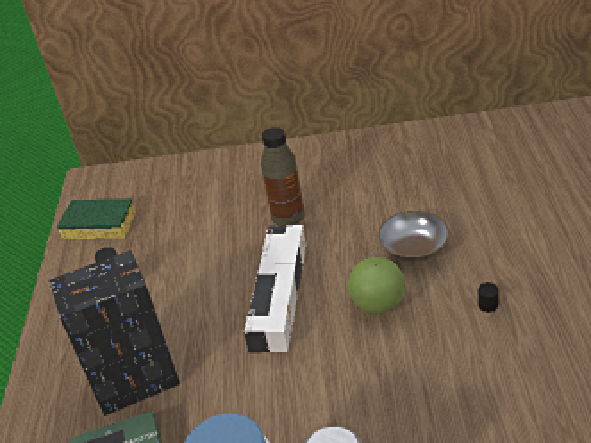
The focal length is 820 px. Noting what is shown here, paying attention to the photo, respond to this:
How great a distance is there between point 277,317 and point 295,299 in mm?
64

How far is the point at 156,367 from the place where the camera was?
914 millimetres

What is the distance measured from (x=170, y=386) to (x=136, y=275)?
157mm

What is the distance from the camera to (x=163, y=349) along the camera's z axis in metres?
0.904

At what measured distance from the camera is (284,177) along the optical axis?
1090 mm

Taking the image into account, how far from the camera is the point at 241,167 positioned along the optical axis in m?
1.270

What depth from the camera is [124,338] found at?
873mm

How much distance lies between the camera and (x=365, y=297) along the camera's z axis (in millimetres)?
954

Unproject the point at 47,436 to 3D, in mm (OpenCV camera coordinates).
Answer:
(-273, 237, 914)

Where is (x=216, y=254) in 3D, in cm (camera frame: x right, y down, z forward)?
(-10.7, 4.5, 111.5)

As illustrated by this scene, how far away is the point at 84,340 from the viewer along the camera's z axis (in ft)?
2.799

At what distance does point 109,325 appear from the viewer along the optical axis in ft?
2.808
